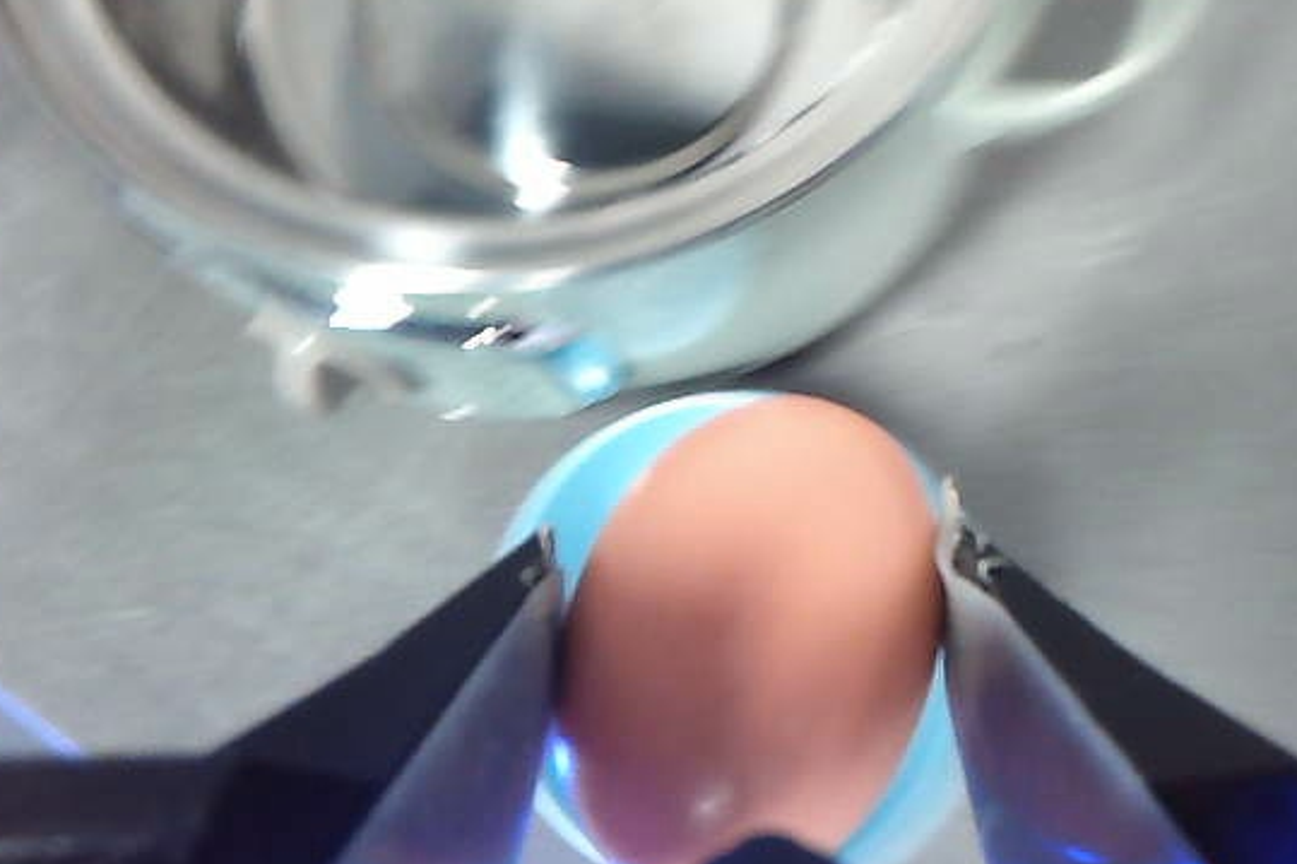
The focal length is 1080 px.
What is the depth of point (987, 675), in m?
0.113
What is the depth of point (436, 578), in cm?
32.8
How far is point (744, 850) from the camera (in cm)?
7.9
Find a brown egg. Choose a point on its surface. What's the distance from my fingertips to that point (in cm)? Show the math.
Where the fingertips would meet: pixel (752, 557), depth ≈ 13.4 cm
Brown egg: pixel (759, 610), depth ≈ 11.3 cm
Forward = object depth − fingertip depth = 11.3 − 13.4 = -2.1 cm
Right of the fingertips ≈ 0.1 cm
Down from the fingertips ≈ 0.1 cm
Total distance = √(forward² + right² + down²) = √((-2.1)² + 0.1² + 0.1²) = 2.1 cm
